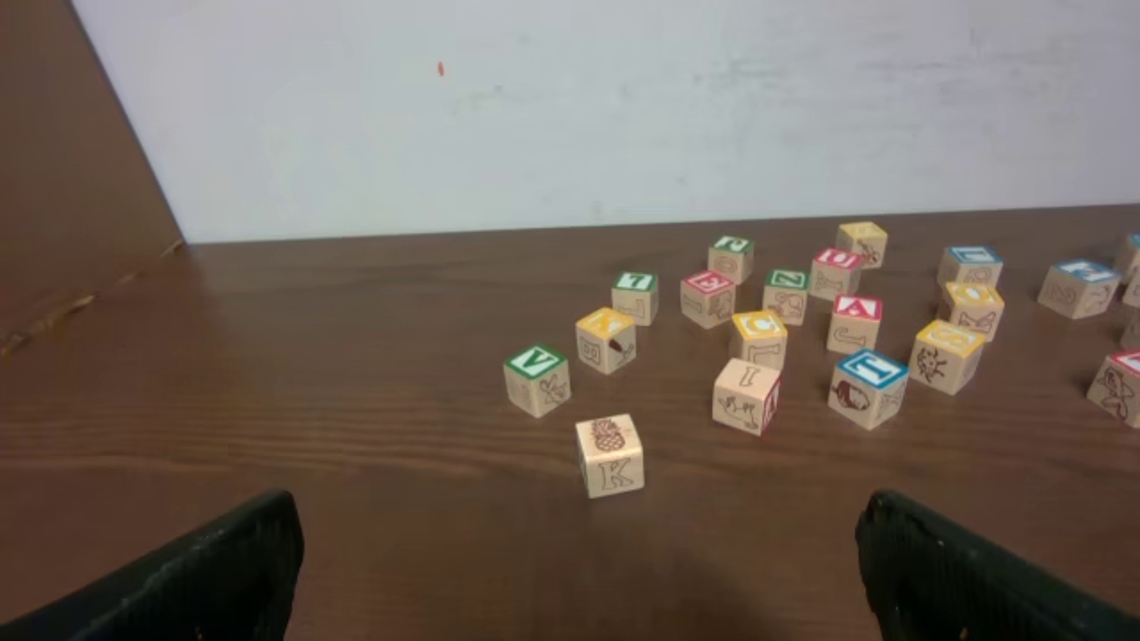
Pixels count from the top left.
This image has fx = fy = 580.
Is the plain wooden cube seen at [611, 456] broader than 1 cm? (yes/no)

yes

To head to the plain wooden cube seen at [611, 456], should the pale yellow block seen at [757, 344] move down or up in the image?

down

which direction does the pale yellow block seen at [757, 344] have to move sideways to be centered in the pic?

left

